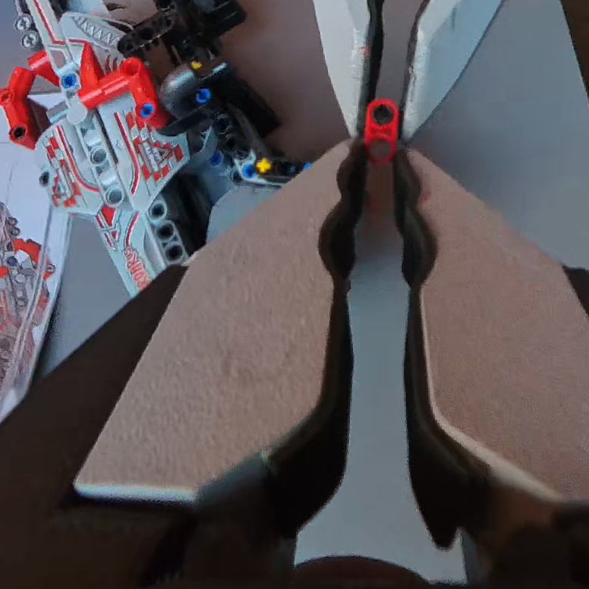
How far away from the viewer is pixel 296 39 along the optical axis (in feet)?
0.947

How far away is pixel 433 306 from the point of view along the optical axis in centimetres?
8.8

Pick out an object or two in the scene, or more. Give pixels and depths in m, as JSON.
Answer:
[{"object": "red connector", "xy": [380, 129], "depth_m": 0.137}]

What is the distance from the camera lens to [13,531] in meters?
0.070

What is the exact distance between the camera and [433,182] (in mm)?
112

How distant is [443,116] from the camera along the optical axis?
10.40 inches

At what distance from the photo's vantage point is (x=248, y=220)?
0.107 meters
